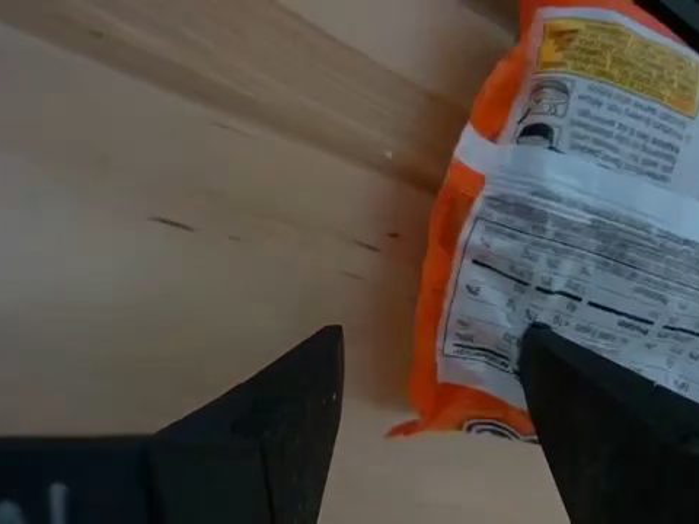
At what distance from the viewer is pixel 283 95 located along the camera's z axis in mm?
109

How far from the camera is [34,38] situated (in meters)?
0.096

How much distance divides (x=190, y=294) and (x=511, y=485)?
10.6 cm

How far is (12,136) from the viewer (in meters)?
0.096

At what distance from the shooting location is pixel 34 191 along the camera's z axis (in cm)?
9.7

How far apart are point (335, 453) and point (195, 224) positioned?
0.212 ft

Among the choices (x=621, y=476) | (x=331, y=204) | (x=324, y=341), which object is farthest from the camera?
(x=331, y=204)

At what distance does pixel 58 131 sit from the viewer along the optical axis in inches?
3.85

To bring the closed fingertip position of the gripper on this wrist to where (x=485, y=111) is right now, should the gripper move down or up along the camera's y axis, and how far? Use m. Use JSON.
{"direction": "up", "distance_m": 0.054}

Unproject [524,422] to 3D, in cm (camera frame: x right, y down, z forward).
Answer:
(4.1, 3.8, 10.6)

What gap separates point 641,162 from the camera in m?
0.102

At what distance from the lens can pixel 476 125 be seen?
0.344ft

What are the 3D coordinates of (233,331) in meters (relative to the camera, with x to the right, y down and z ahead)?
(-0.026, 0.016, 0.109)

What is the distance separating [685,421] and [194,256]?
0.310 feet

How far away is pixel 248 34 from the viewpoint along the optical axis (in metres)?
0.107

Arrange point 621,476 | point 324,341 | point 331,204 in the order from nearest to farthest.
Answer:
point 621,476, point 324,341, point 331,204

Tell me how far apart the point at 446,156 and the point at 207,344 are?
7.5 cm

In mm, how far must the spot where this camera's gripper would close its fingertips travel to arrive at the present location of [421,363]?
6

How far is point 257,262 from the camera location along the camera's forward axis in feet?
0.361

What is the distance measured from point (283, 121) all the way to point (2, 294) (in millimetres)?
66

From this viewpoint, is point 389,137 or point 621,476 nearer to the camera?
point 621,476

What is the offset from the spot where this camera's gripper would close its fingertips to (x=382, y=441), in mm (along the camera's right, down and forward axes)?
(-12, 27, 14)

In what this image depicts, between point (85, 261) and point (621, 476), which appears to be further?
point (85, 261)

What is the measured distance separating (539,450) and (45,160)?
0.145m

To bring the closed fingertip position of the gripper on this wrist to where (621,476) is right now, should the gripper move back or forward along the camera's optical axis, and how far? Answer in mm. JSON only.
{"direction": "back", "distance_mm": 45}

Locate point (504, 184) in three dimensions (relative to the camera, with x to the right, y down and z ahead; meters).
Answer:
(0.035, -0.018, 0.104)
